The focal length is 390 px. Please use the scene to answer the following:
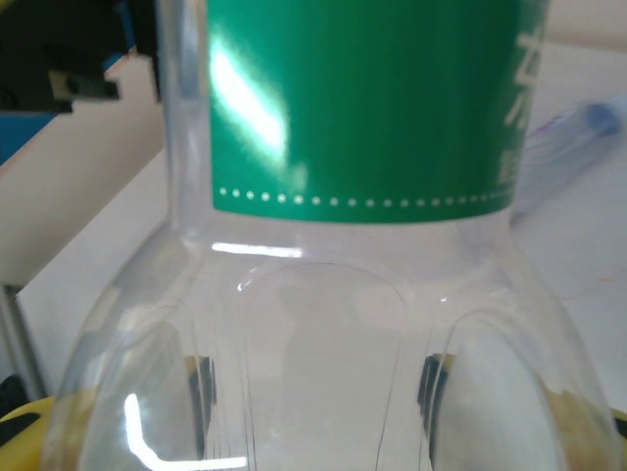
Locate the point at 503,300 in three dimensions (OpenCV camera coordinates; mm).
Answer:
(161, 55, 322)

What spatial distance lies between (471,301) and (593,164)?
182 millimetres

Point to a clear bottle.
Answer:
[323, 324]

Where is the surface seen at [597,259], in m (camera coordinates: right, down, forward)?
(0.237, 0.020, 0.316)

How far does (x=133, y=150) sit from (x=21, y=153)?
6.57 inches

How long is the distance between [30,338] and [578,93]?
750 millimetres

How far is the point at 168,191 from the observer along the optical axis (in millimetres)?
587

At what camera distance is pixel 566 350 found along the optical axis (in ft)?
0.953

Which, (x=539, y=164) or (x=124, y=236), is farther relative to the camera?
(x=124, y=236)

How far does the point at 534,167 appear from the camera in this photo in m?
0.380

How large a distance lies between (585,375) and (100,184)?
0.724 m

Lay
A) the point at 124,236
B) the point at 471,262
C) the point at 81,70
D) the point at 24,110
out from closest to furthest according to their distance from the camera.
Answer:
the point at 24,110 → the point at 81,70 → the point at 471,262 → the point at 124,236

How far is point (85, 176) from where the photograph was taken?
0.653m

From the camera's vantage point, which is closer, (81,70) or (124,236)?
(81,70)

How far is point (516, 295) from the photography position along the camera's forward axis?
32.3 centimetres

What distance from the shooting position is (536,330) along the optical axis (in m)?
0.304

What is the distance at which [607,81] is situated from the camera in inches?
15.61

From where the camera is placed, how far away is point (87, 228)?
62.2 cm
